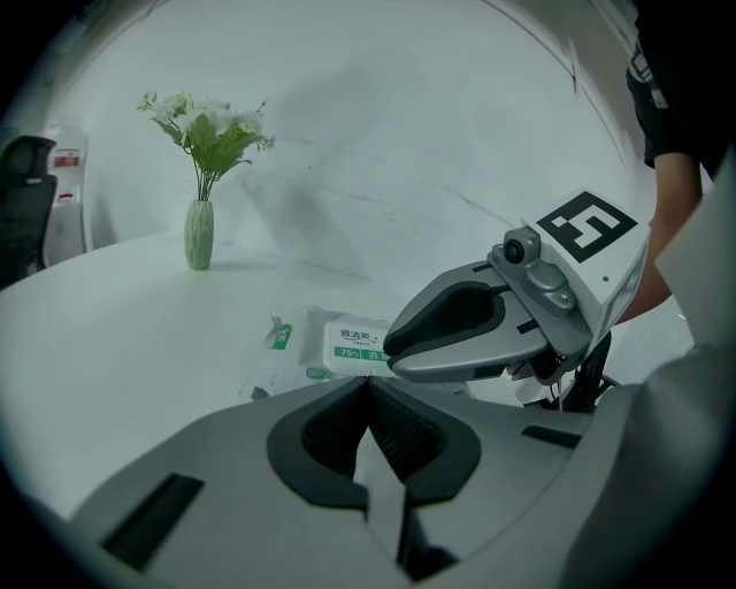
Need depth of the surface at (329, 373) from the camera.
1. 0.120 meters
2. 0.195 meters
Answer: 1. 0.120 meters
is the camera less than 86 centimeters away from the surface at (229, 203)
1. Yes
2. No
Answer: 1. Yes
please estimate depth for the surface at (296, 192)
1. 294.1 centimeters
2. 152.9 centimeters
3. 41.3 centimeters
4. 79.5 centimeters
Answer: 3. 41.3 centimeters
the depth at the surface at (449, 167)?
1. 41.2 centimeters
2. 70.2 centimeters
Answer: 1. 41.2 centimeters
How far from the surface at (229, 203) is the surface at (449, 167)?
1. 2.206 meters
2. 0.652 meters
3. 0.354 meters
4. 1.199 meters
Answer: 2. 0.652 meters
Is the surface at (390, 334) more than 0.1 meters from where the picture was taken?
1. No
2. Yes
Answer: 2. Yes
